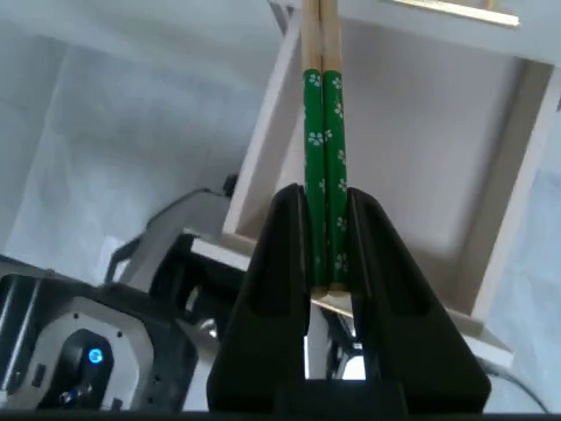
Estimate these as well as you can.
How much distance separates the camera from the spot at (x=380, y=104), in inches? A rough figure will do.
~24 in
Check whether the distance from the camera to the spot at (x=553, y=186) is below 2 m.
yes
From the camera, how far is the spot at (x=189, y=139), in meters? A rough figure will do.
~1.08 m
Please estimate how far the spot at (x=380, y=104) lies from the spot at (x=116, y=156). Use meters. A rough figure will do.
~0.83 m
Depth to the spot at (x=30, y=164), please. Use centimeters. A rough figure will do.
~122 cm
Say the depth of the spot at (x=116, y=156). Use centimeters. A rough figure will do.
~114 cm
